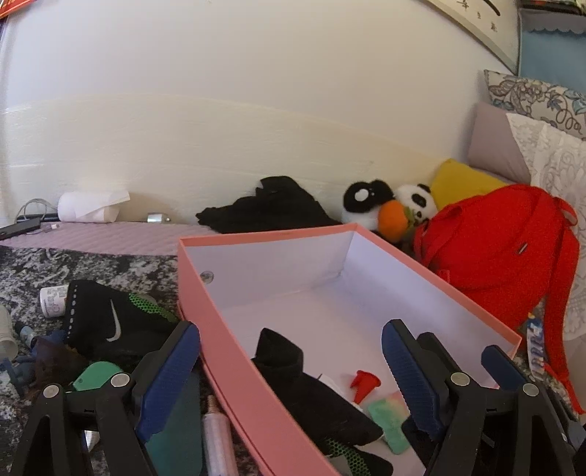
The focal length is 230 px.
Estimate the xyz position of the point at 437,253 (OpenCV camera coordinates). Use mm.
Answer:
(298, 18, 476)

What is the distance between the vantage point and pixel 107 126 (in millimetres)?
500

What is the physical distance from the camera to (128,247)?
0.45 m

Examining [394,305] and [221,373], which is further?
[394,305]

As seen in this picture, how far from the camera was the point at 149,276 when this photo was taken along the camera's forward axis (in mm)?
398

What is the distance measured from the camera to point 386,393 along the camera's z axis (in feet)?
0.94

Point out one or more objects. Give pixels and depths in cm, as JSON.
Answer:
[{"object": "lilac quilted strip", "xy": [110, 238], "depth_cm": 46.1}, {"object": "open pink box", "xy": [234, 352], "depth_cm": 18.0}, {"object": "pinkish tube", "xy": [216, 439], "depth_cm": 18.4}, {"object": "panda plush", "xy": [388, 212], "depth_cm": 60.8}, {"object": "tissue roll", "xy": [91, 207], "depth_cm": 49.4}, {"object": "red backpack", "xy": [505, 252], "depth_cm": 40.6}]

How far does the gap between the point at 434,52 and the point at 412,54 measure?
103 millimetres

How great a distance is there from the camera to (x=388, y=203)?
24.32 inches

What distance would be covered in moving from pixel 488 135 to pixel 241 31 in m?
0.81

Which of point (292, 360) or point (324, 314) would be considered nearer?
point (292, 360)

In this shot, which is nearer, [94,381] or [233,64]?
[94,381]

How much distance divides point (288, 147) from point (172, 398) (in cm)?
65.8

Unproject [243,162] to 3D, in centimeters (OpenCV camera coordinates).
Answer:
(-12.5, -21.3, 64.5)

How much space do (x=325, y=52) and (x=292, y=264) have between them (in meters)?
0.57

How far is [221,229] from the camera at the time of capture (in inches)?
22.86

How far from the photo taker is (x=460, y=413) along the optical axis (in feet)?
0.17

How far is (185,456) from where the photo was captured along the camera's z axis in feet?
0.51
